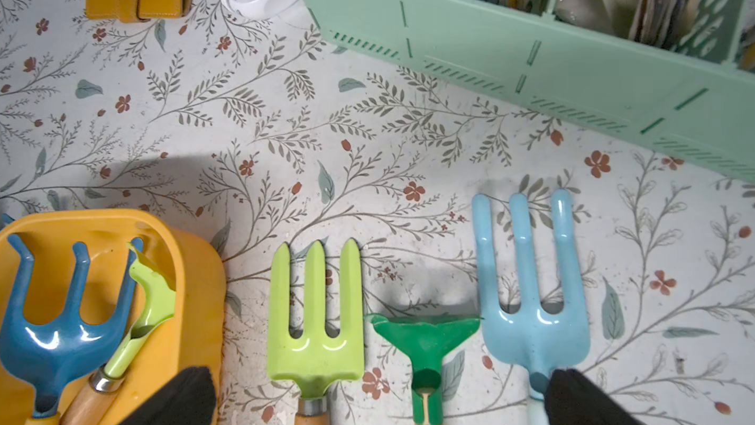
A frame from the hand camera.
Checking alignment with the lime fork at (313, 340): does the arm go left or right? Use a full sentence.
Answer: The lateral correction needed for the lime fork at (313, 340) is to the left.
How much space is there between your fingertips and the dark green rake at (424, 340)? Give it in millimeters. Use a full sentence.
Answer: The dark green rake at (424, 340) sits 154 millimeters from the gripper's fingertips.
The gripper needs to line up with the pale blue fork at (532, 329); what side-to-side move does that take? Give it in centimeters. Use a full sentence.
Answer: For the fingers to line up with the pale blue fork at (532, 329), the hand should shift 9.4 centimeters to the right.
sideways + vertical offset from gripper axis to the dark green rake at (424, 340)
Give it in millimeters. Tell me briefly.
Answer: It's 25 millimeters to the right and 106 millimeters down.
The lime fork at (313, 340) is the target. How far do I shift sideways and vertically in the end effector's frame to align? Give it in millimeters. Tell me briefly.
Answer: Shift 52 millimeters to the left and 118 millimeters down.
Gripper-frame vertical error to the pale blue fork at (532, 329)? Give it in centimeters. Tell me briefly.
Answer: It's 9.3 centimeters down.
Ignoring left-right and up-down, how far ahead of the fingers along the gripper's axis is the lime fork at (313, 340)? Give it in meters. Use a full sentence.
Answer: In the gripper's forward direction, the gap from the tips to the lime fork at (313, 340) measures 0.118 meters.
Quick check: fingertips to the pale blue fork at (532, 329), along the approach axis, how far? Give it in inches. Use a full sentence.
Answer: In the pointing direction, the distance still to close between the jaws and the pale blue fork at (532, 329) is 4.1 inches.
